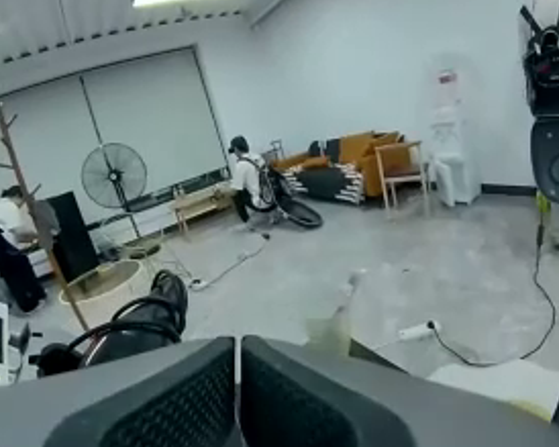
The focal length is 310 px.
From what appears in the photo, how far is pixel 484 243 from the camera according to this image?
76.97 inches

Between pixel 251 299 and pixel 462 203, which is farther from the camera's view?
pixel 462 203

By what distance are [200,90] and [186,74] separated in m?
0.32

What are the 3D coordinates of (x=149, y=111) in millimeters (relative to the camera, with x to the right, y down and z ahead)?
(-1819, -1575, 3935)

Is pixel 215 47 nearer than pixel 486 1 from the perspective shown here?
No

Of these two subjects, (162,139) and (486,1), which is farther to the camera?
(162,139)

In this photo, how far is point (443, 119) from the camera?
8.072 ft

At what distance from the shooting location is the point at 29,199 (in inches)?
50.59

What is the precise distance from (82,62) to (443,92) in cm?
425.0

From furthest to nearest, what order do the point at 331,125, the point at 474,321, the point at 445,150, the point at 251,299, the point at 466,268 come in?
the point at 331,125
the point at 445,150
the point at 251,299
the point at 466,268
the point at 474,321

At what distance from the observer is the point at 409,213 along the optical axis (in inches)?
107.38

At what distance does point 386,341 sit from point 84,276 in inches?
85.13

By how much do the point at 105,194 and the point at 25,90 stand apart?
1819 millimetres

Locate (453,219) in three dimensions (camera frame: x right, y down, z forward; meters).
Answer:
(1.421, -0.012, 2.387)

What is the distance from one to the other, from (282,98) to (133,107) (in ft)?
7.26

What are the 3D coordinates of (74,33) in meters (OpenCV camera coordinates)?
(-2.482, -2.296, 2.865)

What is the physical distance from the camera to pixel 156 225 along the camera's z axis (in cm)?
412.9

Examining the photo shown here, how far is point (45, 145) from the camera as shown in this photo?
3.33m

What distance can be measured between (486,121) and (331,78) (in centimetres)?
191.7

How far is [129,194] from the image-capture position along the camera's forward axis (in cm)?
374.5

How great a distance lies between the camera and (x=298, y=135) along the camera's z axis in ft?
14.83

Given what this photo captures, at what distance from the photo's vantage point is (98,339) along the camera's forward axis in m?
0.26

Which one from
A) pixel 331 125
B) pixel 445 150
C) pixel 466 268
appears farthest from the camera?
pixel 331 125
